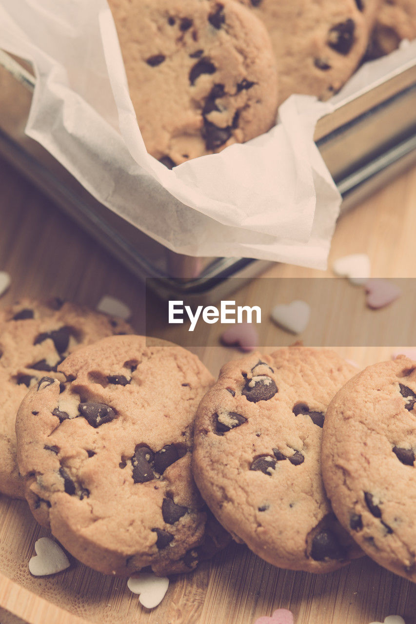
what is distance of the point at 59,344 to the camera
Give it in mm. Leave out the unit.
253

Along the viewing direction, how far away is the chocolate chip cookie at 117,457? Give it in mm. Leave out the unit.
224

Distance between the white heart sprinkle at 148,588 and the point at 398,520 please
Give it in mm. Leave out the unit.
64

